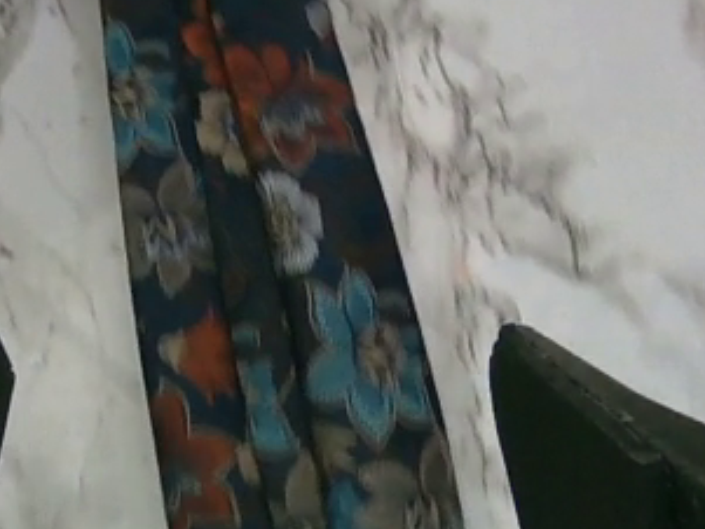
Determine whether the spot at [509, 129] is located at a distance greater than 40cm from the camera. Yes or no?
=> no
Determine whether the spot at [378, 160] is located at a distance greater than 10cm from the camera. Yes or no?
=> yes
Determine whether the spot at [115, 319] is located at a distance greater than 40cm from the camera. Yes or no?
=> no
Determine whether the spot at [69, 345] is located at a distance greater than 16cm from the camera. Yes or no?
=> yes
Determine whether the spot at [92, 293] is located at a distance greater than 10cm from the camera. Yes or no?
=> yes
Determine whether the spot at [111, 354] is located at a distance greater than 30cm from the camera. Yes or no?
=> no
